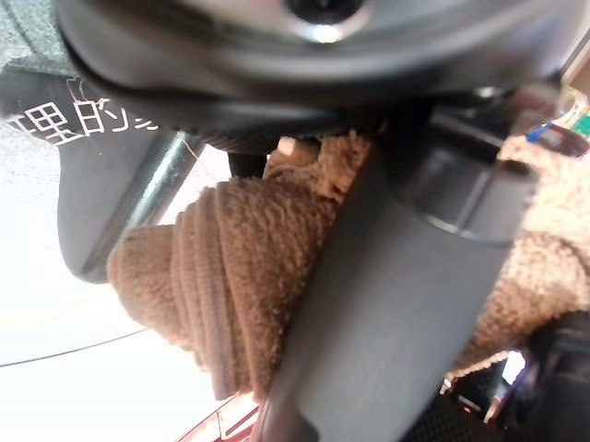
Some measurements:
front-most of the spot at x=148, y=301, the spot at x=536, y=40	the spot at x=536, y=40
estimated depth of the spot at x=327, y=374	2.7 inches
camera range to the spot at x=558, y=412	2.7 inches
